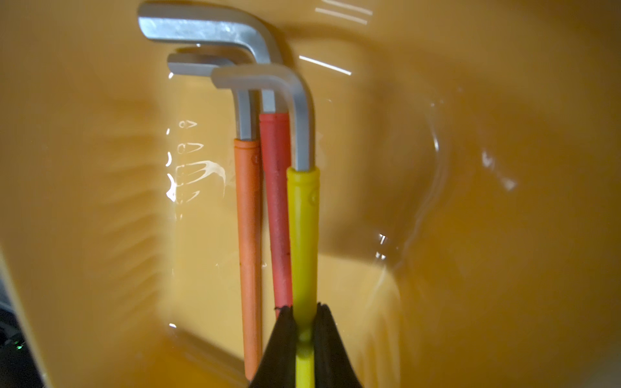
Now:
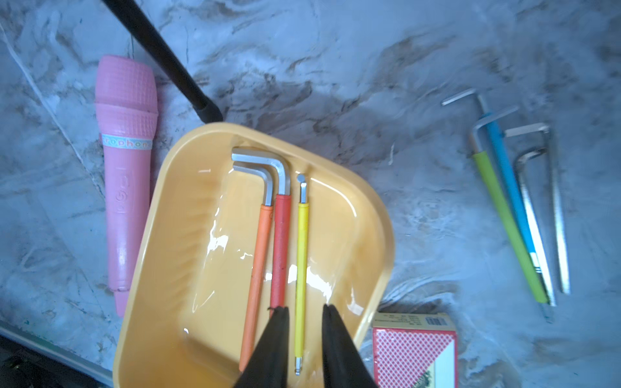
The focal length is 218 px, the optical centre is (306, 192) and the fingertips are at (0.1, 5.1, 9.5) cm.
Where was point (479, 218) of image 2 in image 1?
out of view
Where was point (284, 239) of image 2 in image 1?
[282, 205]
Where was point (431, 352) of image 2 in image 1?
out of view
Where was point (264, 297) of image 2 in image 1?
[266, 289]
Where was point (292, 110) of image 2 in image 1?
out of view
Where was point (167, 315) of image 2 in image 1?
[129, 315]
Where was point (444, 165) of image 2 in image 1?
out of view
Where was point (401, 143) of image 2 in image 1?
out of view
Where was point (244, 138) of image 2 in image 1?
out of view
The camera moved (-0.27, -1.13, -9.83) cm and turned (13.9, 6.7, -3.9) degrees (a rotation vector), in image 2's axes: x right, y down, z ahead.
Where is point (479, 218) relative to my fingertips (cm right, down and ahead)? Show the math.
In image 1: out of view, so can't triangulate
Depth ~ 17.8 cm
Right of the camera = (x - centre x) * depth / focal length = (479 - 306) * 17.8 / 218 = 14.1 cm
Down from the camera = (y - centre y) * depth / focal length = (218 - 192) * 17.8 / 218 = 2.1 cm
From the fingertips = (right, down, depth) - fingertips = (14.1, 2.1, 17.8) - (0.1, 5.1, 9.5) = (14.0, -3.0, 8.3) cm
Between the fingers? no
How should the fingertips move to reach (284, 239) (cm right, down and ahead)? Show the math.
In image 1: (282, 205)
Lens distortion: small
Without the rotation = (282, 205) rotated by (-13.9, -6.7, 3.9) degrees = (251, 258)
Disparity in x = 251 - 284 = -33 px
Pixels from centre = 251 - 306 = -55 px
Depth = (focal length * move right - pixels from centre * move ahead) / disparity = (218 * (-0.27) - (-55) * (-9.83)) / (-33) = (-58.86 - 540.65) / (-33) = -599.51 / (-33) = 18.2 cm
Right of the camera ~ -1.8 cm
Down from the camera ~ 3.6 cm
From the fingertips = (right, down, depth) - fingertips = (-1.8, 3.6, 18.2) - (0.1, 5.1, 9.5) = (-1.9, -1.5, 8.7) cm
Between the fingers? no
